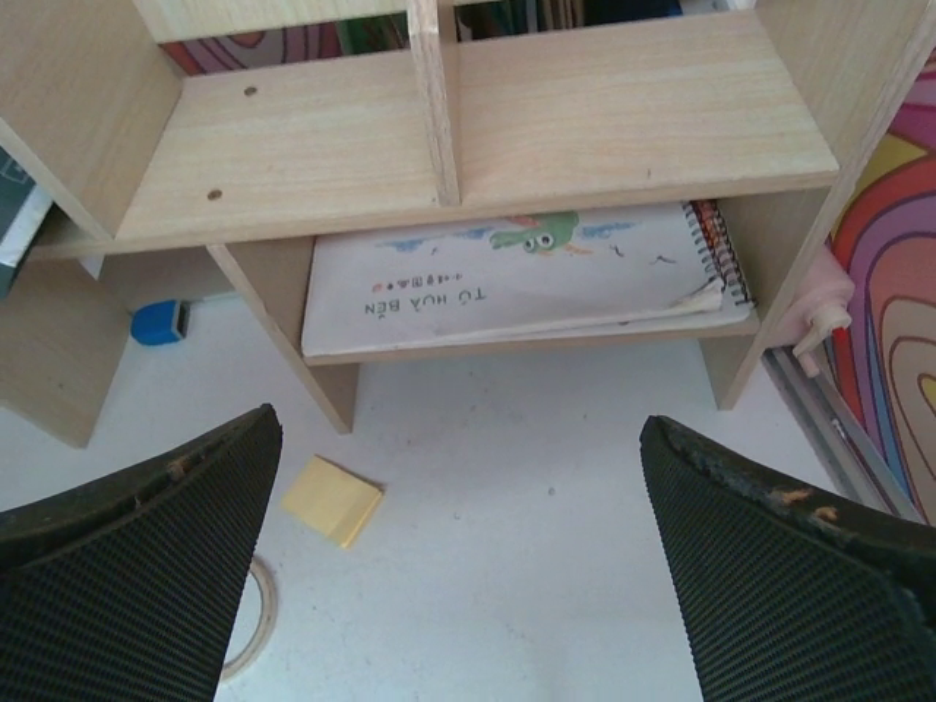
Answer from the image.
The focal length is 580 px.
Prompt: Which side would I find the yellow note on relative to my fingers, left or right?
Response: left

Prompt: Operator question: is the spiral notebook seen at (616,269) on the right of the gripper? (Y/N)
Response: Y.

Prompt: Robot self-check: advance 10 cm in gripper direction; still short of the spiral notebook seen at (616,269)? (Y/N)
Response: Y.

